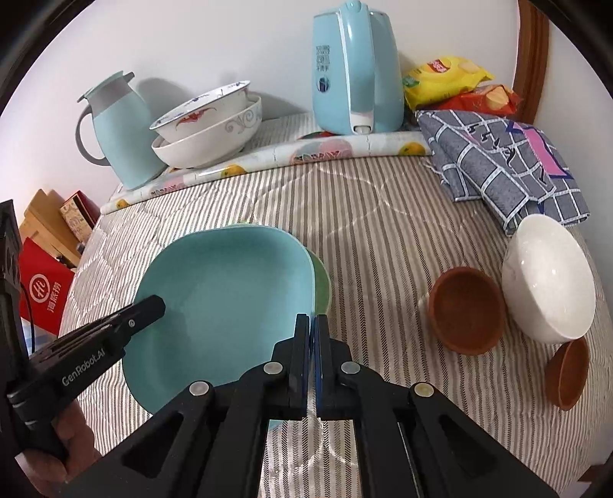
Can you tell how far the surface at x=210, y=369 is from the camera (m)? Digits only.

0.15

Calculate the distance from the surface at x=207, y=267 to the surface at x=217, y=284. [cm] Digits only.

2

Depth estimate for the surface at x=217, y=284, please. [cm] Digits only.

18

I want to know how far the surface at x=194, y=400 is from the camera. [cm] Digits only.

6

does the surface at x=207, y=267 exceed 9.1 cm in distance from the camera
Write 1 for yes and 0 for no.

1

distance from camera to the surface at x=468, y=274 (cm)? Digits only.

16

